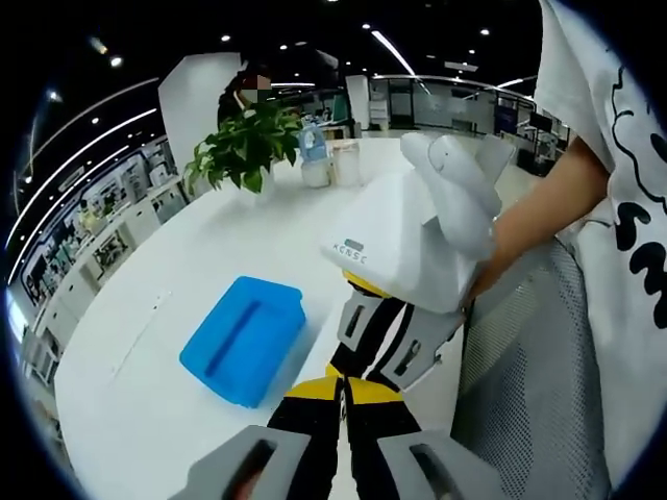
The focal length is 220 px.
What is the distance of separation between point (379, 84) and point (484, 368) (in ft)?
21.25

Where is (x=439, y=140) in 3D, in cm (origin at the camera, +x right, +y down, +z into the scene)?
(3.7, -5.0, 7.0)

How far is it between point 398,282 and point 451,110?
650.7 cm

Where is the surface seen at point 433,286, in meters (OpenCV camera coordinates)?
(0.036, 0.008, 0.085)

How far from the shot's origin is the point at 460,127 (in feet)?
14.49

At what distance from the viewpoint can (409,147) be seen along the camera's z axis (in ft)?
0.27

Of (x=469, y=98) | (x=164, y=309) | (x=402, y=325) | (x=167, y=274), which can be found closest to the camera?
(x=402, y=325)

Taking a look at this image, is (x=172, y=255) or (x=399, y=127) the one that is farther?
(x=399, y=127)

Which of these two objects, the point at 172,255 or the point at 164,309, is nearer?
the point at 164,309

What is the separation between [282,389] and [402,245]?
0.24m

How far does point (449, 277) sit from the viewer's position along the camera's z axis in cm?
8.9

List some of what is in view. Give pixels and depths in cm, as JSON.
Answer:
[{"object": "potted plant", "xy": [244, 147], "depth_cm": 45.1}, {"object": "container", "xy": [244, 340], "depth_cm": 29.1}]

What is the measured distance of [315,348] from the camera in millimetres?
276

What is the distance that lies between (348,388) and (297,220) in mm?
496

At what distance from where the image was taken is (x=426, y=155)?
7.5 centimetres

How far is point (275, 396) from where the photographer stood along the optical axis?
22.8 centimetres

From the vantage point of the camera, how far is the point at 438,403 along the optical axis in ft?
0.65

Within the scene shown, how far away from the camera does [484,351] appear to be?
23.1 centimetres
